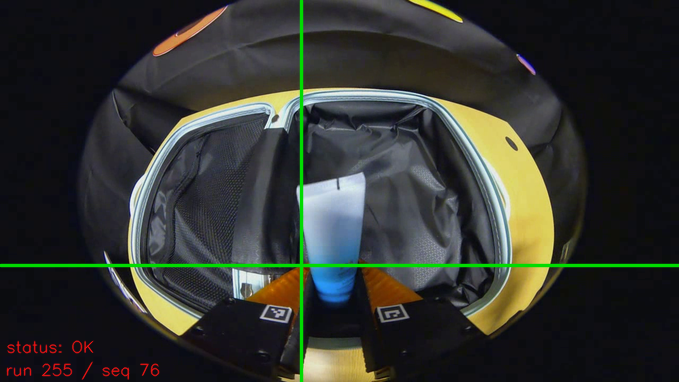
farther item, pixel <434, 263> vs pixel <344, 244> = pixel <434, 263>
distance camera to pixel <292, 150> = 7 inches
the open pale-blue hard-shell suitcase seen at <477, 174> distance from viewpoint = 5 inches
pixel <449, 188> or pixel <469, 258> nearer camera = pixel <469, 258>
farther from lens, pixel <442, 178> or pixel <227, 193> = pixel <442, 178>
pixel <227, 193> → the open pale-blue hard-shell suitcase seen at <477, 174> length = 10 inches
